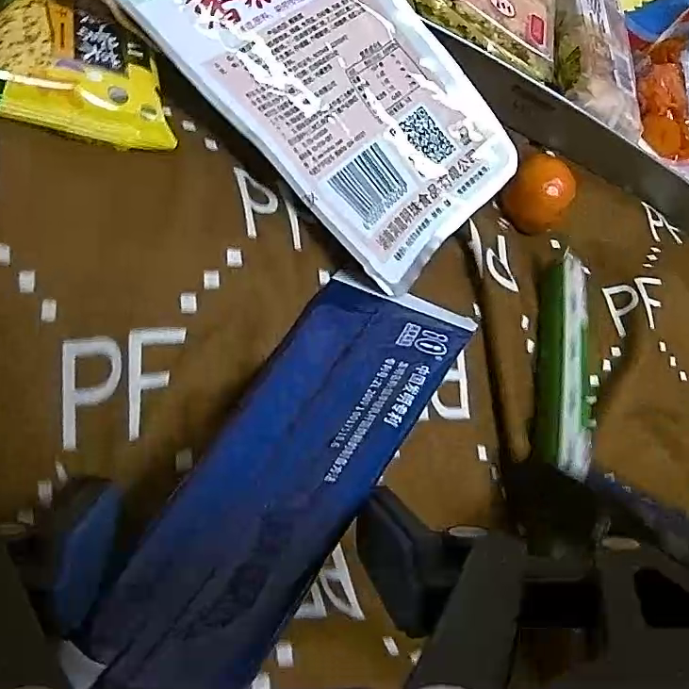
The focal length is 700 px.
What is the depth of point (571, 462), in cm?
19.9
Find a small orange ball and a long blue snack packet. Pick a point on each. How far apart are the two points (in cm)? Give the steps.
Small orange ball: at (540, 190), depth ~ 26.1 cm
Long blue snack packet: at (194, 612), depth ~ 12.3 cm
Gap in the image plane ~ 17.0 cm
Depth gap = 26.1 - 12.3 = 13.8 cm
Total distance = sqrt(gap in the image plane**2 + depth gap**2) = sqrt(17.0**2 + 13.8**2) = 21.9 cm
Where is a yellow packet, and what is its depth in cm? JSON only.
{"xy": [73, 72], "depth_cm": 17.6}
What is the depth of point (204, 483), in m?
0.14
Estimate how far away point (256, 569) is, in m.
0.13
